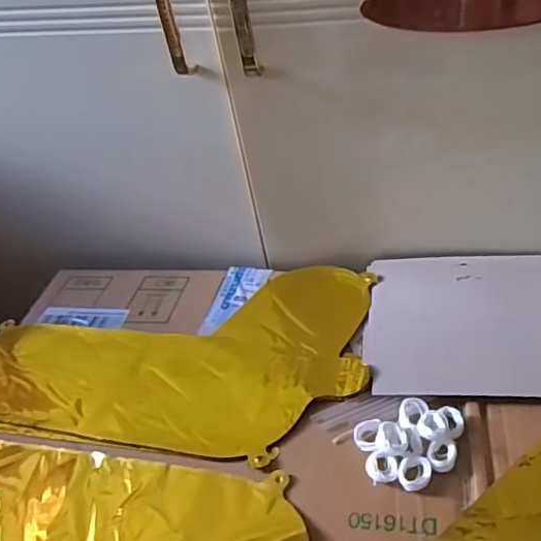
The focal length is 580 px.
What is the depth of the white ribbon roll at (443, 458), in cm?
45.1
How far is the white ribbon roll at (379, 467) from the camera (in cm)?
45.0
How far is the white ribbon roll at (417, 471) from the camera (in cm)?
44.3
